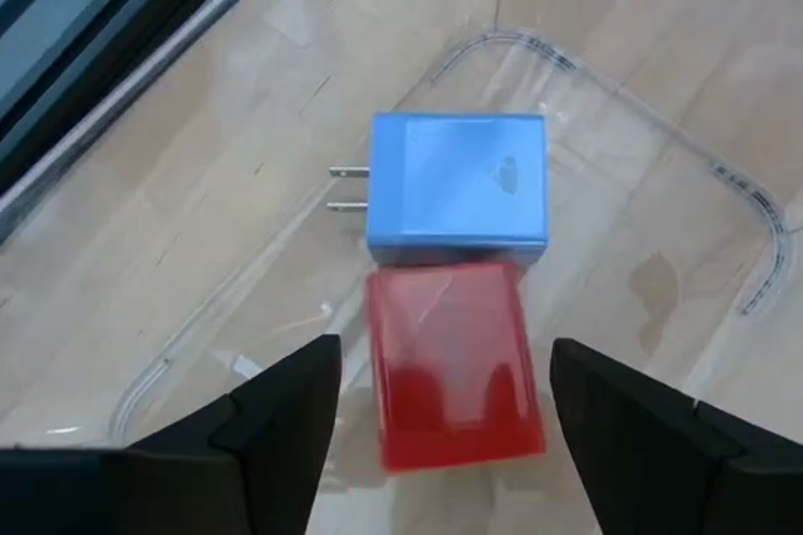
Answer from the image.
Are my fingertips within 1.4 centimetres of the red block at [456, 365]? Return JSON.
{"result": false}
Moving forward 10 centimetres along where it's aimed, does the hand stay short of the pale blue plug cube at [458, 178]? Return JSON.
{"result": false}
